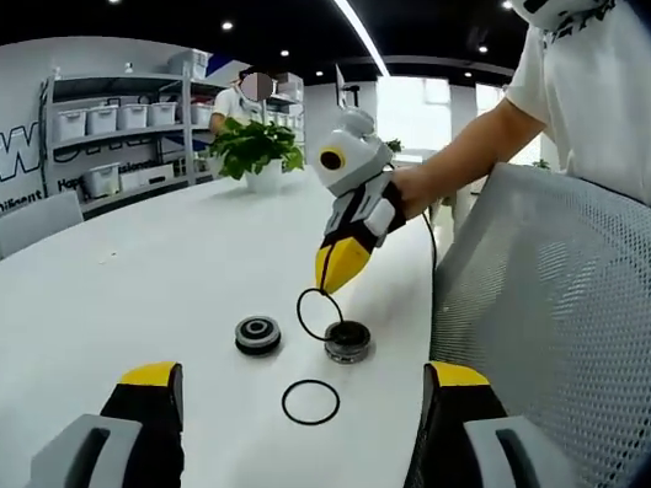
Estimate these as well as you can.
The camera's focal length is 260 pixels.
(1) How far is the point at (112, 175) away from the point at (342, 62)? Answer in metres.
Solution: 4.61 metres.
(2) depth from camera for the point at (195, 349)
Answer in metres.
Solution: 0.22 metres.
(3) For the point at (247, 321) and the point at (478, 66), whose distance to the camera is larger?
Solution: The point at (478, 66).
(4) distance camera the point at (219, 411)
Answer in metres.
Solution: 0.16 metres.
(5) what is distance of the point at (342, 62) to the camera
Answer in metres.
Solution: 4.30 metres.
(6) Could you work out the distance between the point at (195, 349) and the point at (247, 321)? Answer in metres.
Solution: 0.06 metres.
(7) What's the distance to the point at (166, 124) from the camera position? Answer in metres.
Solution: 1.86 metres.
